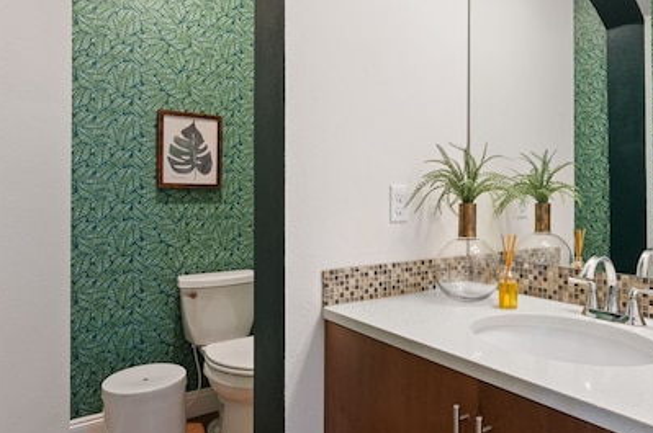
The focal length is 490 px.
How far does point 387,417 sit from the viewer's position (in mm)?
1184

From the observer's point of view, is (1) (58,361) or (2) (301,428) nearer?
(2) (301,428)

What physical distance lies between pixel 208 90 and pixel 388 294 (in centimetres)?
176

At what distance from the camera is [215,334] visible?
8.67ft

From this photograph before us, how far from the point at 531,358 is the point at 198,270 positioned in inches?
83.1

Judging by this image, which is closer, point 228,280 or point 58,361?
point 58,361

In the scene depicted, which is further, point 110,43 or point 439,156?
point 110,43

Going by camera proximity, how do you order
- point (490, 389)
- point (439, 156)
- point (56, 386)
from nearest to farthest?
point (490, 389) → point (439, 156) → point (56, 386)

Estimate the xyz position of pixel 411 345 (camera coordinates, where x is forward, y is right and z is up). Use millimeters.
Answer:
(1107, 199, -295)

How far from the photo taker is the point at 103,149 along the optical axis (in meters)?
2.51

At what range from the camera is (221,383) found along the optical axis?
2180 millimetres

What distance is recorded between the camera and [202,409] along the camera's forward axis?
9.05 feet

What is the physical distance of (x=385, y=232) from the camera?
154 centimetres

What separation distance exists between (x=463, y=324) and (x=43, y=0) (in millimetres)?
1895

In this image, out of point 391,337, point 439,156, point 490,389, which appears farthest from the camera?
point 439,156

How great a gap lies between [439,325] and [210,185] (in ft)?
6.09

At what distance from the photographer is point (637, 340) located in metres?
1.10

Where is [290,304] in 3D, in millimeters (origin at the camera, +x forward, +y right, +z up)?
(1384, -92, -244)

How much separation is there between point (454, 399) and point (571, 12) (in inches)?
48.8

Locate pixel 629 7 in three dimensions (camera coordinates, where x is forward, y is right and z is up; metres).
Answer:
(1.28, 0.87, 0.60)

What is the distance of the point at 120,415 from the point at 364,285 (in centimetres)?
126

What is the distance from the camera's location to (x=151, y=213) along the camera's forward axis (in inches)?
104

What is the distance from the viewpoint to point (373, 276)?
59.7 inches
